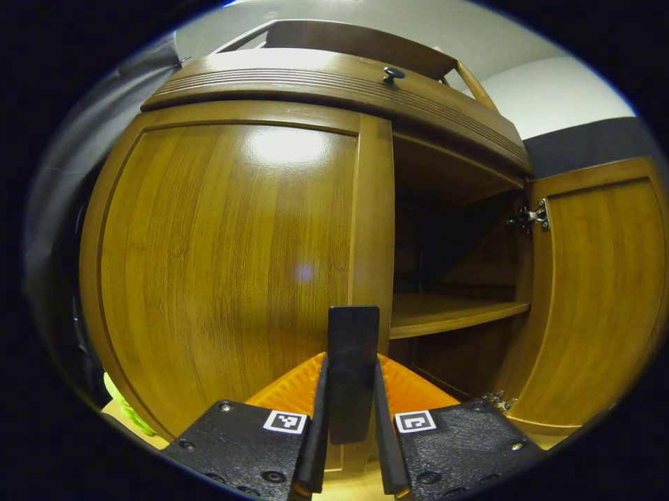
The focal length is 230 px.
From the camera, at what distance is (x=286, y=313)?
13.6 centimetres

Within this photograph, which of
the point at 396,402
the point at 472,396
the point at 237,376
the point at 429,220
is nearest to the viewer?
the point at 396,402

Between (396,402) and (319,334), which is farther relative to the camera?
(319,334)

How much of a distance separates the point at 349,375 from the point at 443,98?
0.338 m

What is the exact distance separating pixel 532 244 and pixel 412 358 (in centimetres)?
50.3

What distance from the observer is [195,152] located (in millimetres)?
127

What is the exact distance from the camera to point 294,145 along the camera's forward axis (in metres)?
0.145

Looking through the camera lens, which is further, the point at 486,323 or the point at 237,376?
the point at 486,323

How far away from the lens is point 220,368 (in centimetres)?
12.0

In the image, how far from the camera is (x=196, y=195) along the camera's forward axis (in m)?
0.127

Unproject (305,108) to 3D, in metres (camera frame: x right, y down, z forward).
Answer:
(-0.026, -0.132, 0.148)

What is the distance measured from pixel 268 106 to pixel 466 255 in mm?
433

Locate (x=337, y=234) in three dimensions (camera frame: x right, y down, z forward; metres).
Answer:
(0.002, -0.012, 0.148)

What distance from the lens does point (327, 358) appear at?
4.62 inches

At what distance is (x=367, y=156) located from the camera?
0.157 metres

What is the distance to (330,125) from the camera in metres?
0.151

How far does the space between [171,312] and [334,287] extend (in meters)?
0.116

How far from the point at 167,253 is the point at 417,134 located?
0.815 feet

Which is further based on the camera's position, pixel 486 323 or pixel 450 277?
pixel 450 277

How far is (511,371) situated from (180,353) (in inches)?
17.67

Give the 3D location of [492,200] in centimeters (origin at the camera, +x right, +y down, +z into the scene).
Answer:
(28.2, -10.5, 31.9)

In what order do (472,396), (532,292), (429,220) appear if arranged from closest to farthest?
(532,292)
(472,396)
(429,220)

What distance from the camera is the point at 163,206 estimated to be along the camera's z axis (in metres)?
0.120
